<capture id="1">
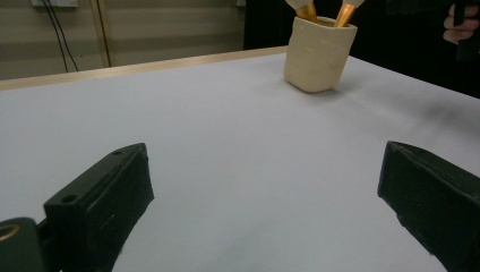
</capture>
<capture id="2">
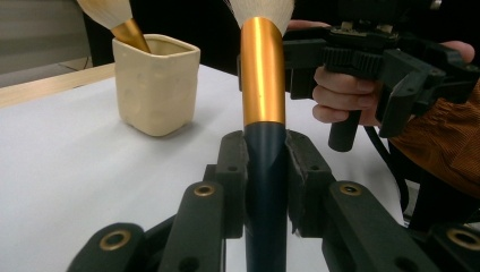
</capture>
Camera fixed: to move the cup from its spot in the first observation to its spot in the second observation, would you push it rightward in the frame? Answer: no
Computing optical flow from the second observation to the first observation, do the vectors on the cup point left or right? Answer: right
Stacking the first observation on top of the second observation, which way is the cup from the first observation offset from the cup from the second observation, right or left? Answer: right
